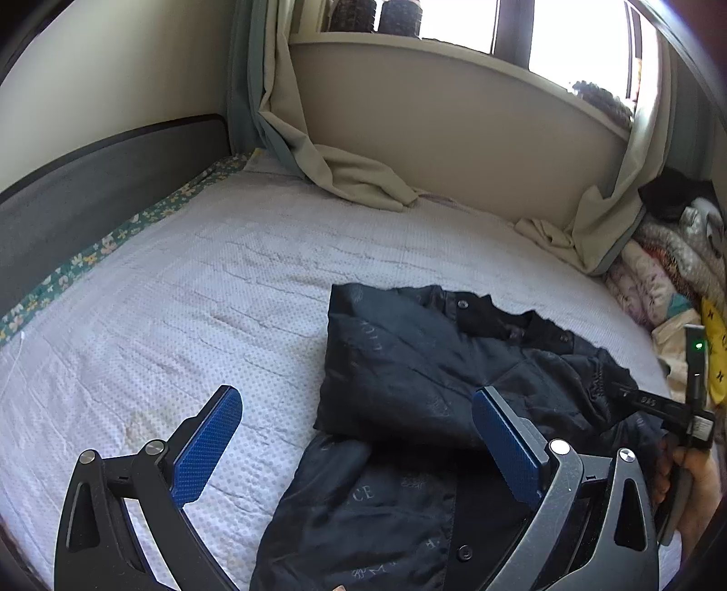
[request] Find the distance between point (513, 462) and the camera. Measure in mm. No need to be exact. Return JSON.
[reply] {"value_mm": 70}
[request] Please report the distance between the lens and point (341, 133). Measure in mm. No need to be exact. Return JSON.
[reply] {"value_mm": 769}
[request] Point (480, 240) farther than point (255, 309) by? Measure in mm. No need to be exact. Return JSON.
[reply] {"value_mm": 276}
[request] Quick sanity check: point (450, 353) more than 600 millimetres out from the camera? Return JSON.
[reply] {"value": false}
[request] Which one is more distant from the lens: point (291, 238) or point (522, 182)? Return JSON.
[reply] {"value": "point (522, 182)"}
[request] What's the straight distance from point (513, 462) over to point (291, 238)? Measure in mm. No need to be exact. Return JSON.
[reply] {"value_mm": 518}
